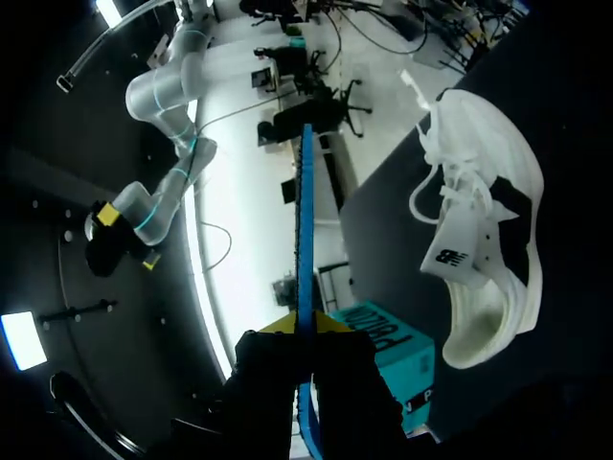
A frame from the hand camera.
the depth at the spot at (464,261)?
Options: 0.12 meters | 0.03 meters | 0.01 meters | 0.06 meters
0.12 meters
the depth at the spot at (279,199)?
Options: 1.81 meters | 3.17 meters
3.17 meters
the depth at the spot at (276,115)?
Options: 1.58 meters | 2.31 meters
1.58 meters
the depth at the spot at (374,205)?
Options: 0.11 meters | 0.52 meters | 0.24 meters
0.52 meters
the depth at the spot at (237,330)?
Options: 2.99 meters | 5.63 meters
2.99 meters
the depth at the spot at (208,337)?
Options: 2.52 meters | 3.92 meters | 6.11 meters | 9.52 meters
2.52 meters
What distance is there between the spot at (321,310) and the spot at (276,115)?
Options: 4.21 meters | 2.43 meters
2.43 meters
